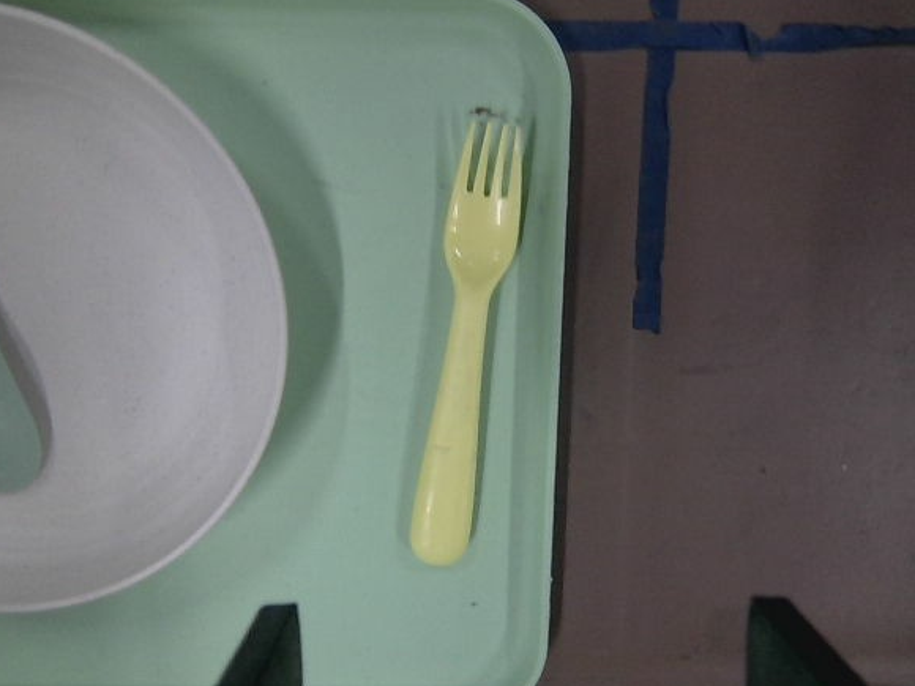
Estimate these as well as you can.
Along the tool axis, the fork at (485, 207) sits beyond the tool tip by 10.1 cm.
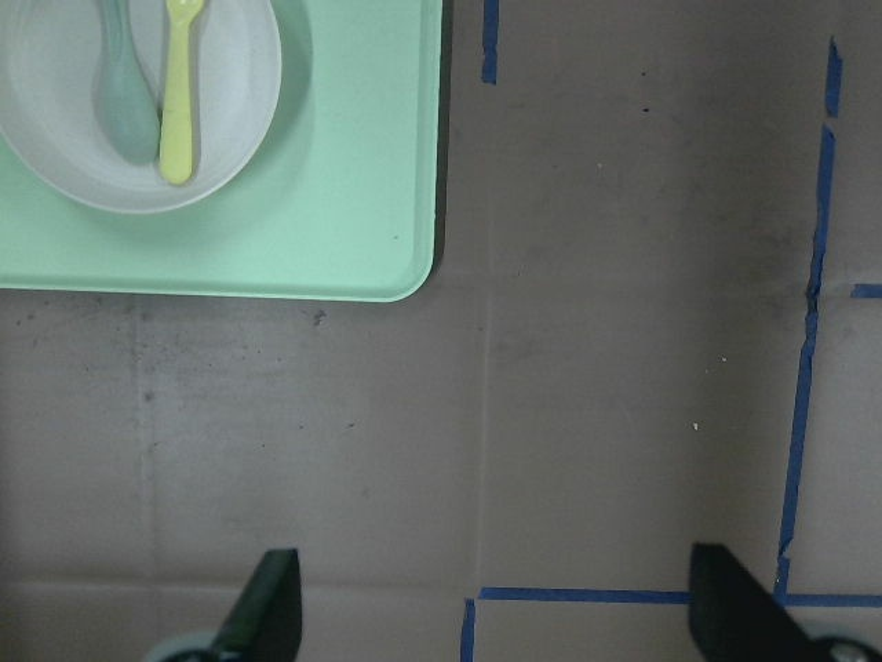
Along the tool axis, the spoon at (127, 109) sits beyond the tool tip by 28.5 cm.
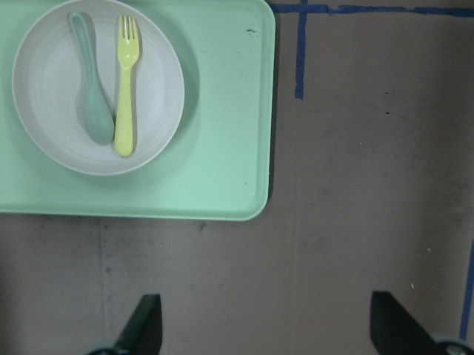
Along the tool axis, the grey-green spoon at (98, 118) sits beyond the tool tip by 25.9 cm.
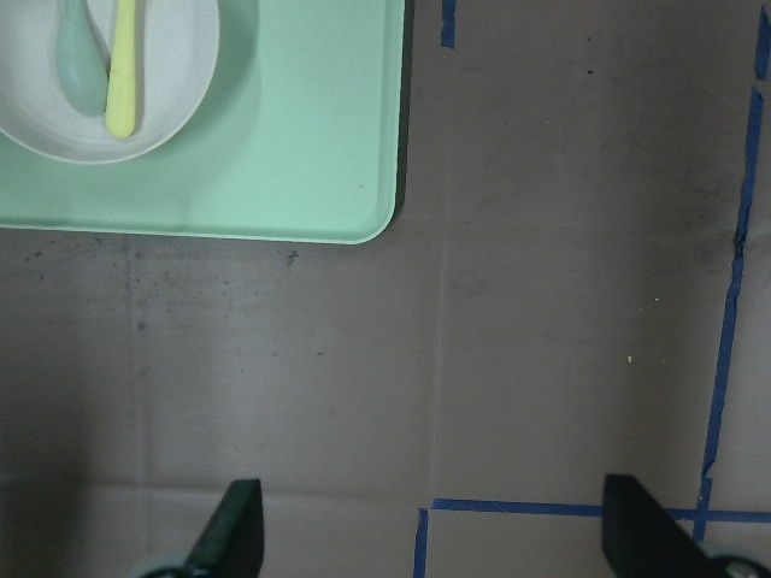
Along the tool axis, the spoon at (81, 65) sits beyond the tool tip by 27.9 cm.
